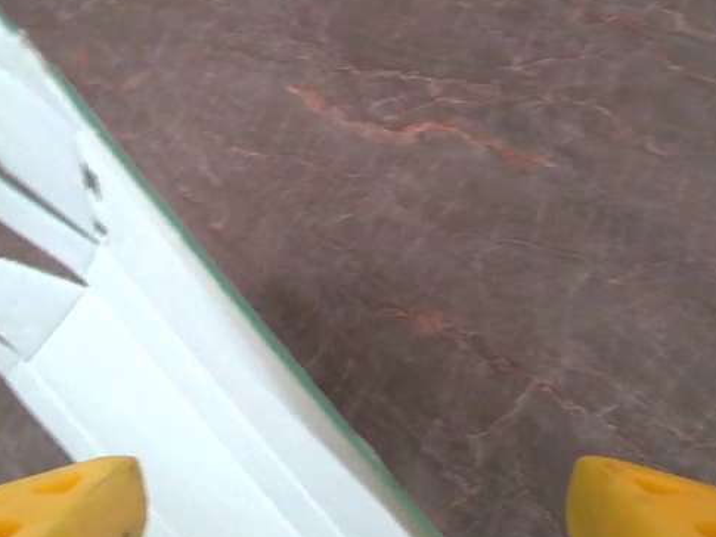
In the real scene, the spot at pixel (539, 447) and the spot at pixel (295, 186) are separated by 204 mm, point to point.
As far as I can tell, the spot at pixel (539, 447) is 271 mm from the camera.
As far as I can tell, the spot at pixel (177, 168) is 405 mm from the camera.
The camera's distance to the spot at pixel (245, 270) comes out to 361 mm.
